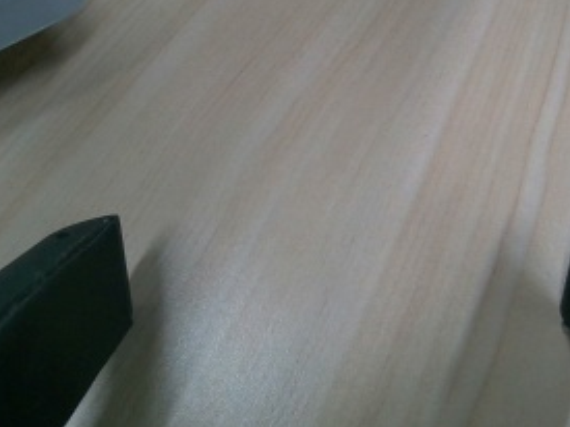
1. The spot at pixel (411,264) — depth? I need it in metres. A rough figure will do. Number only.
0.10
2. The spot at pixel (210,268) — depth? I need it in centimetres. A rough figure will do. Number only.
10
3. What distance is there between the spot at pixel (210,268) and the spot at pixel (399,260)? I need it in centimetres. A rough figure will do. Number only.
4
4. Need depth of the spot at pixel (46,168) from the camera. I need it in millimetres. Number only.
117
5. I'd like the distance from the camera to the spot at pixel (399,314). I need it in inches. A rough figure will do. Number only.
4
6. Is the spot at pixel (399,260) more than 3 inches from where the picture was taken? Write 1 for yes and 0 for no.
1
